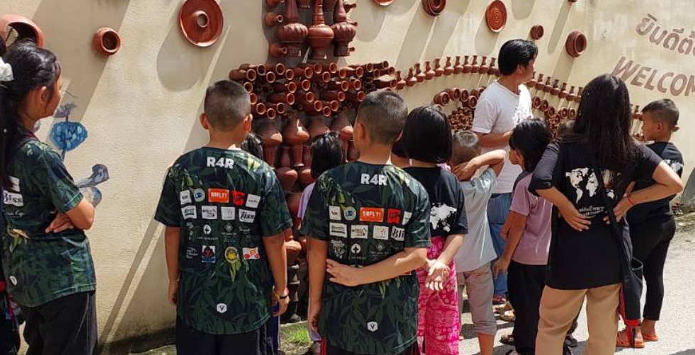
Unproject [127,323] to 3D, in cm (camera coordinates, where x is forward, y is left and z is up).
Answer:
(401, 117, -78)

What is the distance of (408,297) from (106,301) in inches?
74.3

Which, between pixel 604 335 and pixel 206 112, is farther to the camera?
pixel 604 335

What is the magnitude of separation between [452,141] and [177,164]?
1276 millimetres

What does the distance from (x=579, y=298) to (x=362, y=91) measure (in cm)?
199

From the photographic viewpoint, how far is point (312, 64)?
4.45 meters

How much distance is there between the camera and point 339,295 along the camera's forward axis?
2.70m

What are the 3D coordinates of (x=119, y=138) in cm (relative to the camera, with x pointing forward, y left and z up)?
(383, 116, 20)

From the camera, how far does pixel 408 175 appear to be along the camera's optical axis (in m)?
2.86

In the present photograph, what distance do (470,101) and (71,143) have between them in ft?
9.39

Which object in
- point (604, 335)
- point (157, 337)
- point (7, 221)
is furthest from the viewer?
point (157, 337)

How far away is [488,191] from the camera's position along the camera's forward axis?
12.4ft

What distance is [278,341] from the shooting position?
3938 millimetres

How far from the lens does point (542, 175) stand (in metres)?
3.18

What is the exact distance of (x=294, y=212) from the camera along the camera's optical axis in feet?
13.7

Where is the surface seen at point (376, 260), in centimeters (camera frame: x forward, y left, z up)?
(267, -10, -29)

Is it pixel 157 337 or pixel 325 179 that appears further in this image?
pixel 157 337

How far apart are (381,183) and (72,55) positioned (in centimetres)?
185

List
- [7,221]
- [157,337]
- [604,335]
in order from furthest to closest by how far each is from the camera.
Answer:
[157,337], [604,335], [7,221]

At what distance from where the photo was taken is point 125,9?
12.4ft

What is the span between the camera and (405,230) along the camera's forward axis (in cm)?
265

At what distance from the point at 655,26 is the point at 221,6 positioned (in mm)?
4608

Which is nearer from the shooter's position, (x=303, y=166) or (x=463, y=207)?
(x=463, y=207)
